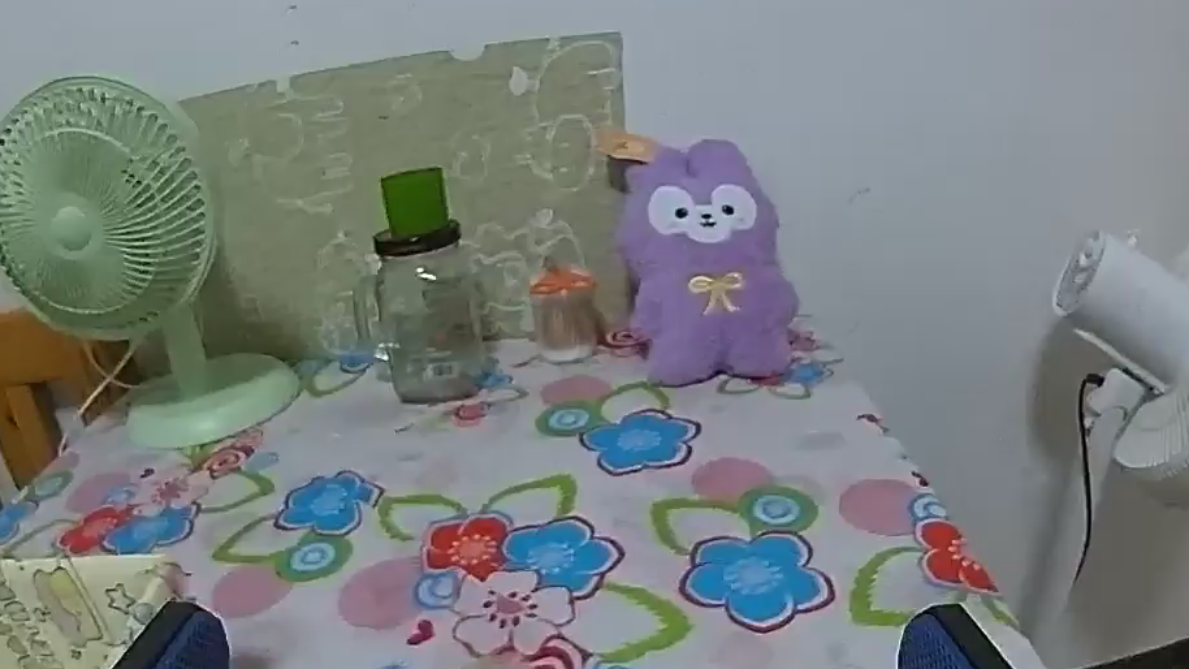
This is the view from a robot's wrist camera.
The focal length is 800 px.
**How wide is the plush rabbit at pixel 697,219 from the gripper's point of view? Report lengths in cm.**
about 12.1 cm

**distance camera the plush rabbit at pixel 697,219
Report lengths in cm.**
about 65.0 cm

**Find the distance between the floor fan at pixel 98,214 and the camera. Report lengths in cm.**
about 51.6 cm

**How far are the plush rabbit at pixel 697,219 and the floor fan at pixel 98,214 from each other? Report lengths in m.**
about 0.477 m

